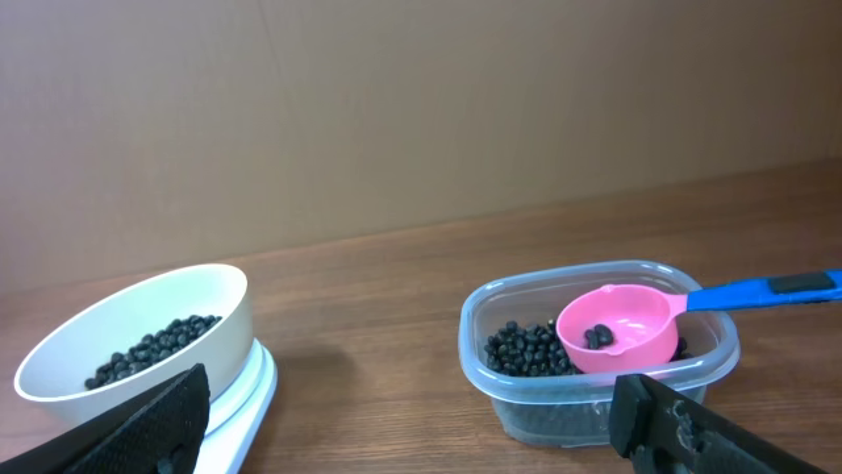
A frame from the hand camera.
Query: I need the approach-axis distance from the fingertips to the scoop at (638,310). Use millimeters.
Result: I'd say 182 mm.
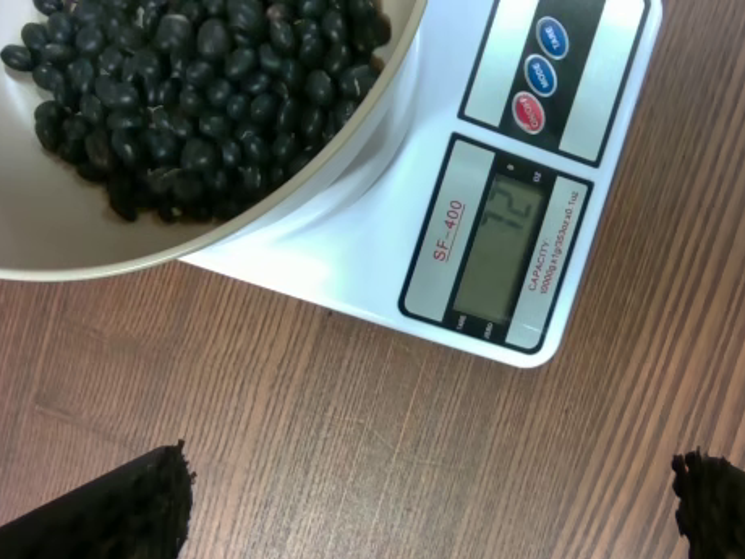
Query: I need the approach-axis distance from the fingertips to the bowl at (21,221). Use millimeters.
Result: I'd say 63 mm.
